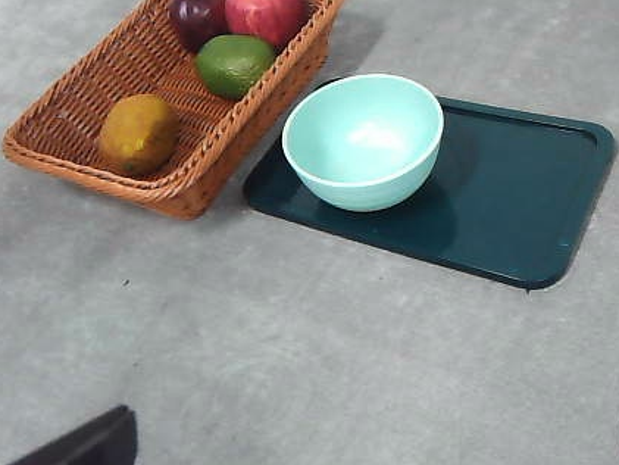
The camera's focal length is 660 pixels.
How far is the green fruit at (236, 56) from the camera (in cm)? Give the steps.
Physical span ≈ 6.0 cm
Endpoints: (207, 88), (254, 37)
Span in the image = √((254 - 207)² + (88 - 37)²) = 69 px
Distance = focal length · physical span / span in the image = 660 · 6.0 / 69 = 57.4 cm
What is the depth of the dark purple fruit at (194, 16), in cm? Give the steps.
Physical span ≈ 5.2 cm
Endpoints: (175, 26), (224, 3)
Span in the image = √((224 - 175)² + (26 - 3)²) = 54 px
Distance = focal length · physical span / span in the image = 660 · 5.2 / 54 = 63.6 cm
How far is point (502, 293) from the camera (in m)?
0.45
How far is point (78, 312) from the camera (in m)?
0.50
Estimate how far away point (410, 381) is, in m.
0.42
